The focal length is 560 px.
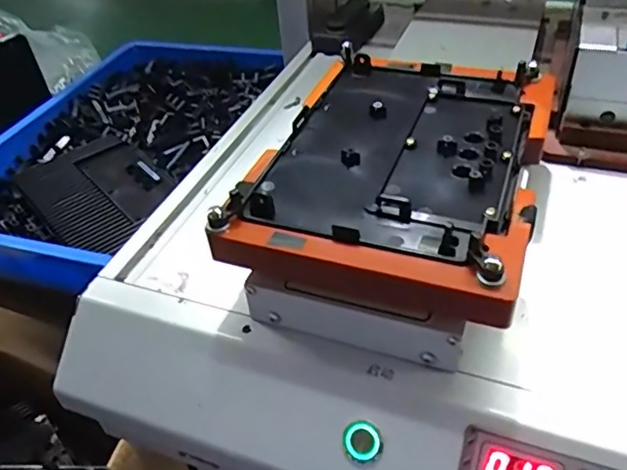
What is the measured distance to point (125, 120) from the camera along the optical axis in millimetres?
783

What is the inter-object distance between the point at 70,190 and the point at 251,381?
51.3cm

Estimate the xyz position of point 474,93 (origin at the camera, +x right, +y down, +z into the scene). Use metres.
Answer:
(0.109, -0.096, 0.380)

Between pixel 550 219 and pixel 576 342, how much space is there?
10.1cm

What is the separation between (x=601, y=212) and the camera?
0.386 m

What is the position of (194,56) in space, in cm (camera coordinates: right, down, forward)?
(-17.6, -26.3, 83.1)

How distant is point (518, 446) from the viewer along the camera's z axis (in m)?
0.270

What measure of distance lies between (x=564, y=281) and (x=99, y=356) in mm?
286

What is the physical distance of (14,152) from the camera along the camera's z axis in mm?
719

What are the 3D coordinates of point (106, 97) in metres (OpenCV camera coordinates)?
(-0.295, -0.196, 0.800)

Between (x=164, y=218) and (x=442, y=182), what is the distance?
0.210m

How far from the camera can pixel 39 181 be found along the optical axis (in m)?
0.693

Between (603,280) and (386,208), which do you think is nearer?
(386,208)

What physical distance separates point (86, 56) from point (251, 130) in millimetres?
631

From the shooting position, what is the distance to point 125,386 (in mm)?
337

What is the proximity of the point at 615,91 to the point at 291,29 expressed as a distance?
1.133 feet

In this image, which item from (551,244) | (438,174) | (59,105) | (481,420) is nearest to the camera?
(481,420)

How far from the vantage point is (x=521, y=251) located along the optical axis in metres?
0.270

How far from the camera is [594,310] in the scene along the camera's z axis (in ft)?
1.068

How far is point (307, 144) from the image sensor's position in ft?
1.125

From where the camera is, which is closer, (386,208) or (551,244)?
(386,208)

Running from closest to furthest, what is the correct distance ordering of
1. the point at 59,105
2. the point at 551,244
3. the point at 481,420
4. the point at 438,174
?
1. the point at 481,420
2. the point at 438,174
3. the point at 551,244
4. the point at 59,105

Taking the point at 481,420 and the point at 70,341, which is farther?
the point at 70,341
